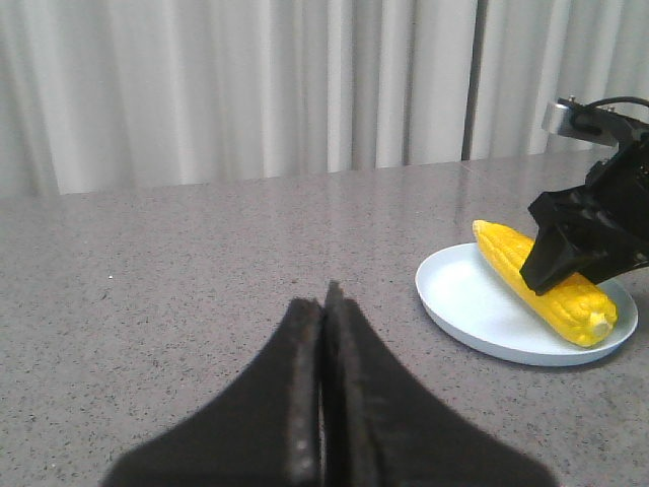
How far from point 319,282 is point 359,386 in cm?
41.8

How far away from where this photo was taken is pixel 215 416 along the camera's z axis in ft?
0.23

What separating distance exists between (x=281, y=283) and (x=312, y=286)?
3.2 centimetres

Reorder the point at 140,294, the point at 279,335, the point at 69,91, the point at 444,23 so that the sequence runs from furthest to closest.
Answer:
the point at 444,23, the point at 69,91, the point at 140,294, the point at 279,335

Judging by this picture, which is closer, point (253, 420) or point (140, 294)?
point (253, 420)

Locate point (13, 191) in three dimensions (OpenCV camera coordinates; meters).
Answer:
(-0.460, -0.044, 0.740)

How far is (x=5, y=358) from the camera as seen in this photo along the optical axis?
0.40 m

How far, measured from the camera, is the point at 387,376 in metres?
0.08

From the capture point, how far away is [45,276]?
0.52 meters

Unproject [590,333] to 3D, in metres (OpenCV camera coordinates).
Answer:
(0.200, 0.085, 0.379)

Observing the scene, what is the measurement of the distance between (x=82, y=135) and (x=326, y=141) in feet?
1.20

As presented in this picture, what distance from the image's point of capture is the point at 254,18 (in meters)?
0.72

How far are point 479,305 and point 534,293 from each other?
2.27 inches

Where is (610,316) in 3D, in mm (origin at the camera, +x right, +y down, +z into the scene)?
(215, 71, 377)

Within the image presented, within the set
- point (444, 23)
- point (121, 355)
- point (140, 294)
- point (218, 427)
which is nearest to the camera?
point (218, 427)

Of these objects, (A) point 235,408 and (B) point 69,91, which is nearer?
(A) point 235,408

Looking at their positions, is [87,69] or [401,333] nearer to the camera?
[401,333]

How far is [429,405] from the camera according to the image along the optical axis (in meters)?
0.07

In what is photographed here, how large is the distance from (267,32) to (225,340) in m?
0.48

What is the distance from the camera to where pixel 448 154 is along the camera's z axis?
87.1 centimetres

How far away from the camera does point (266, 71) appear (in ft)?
2.43

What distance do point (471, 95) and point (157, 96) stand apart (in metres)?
0.51

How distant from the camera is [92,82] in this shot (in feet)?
2.30
